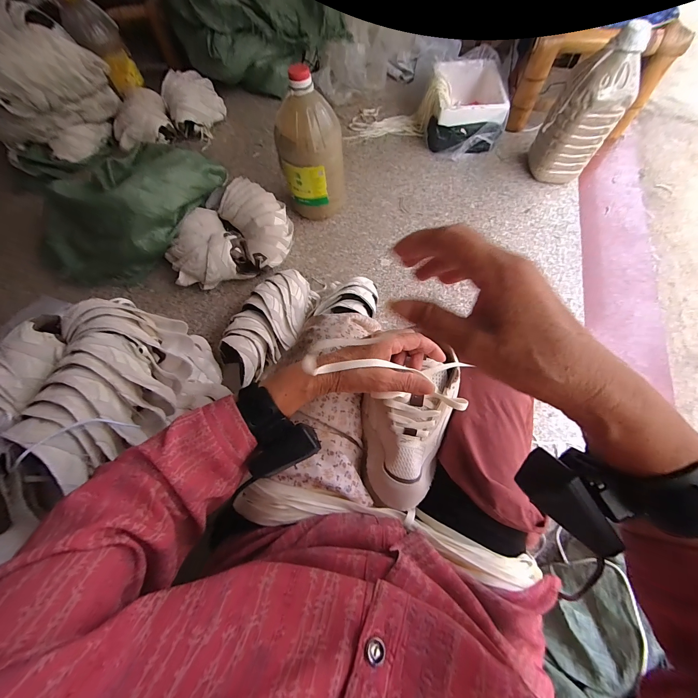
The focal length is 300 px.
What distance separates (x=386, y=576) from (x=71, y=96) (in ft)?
5.930

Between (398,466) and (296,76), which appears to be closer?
(398,466)

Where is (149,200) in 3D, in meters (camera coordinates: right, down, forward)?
(-0.561, -0.417, 0.842)

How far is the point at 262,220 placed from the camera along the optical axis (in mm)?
927

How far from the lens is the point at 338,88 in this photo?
4.629ft

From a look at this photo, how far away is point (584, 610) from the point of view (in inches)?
21.50

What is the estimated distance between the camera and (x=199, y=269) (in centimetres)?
91.5

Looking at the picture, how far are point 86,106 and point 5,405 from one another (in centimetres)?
135.2

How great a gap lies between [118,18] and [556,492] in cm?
228.8

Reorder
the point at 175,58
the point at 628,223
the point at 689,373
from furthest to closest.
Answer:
the point at 175,58 → the point at 628,223 → the point at 689,373

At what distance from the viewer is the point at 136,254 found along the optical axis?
3.139ft

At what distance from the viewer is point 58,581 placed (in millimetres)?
182

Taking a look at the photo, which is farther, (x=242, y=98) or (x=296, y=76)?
(x=242, y=98)

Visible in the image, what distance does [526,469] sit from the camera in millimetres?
195

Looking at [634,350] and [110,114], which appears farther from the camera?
[110,114]

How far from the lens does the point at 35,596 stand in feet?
0.562

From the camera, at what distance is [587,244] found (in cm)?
105.6

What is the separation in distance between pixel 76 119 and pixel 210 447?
162.6 cm

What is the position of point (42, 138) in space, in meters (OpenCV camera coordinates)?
(-1.143, -0.786, 1.119)

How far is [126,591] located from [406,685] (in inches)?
7.85

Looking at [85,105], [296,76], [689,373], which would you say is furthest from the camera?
[85,105]

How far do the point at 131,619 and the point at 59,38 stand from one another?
72.19 inches

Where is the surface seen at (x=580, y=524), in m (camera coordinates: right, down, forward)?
(0.143, 0.108, 0.185)
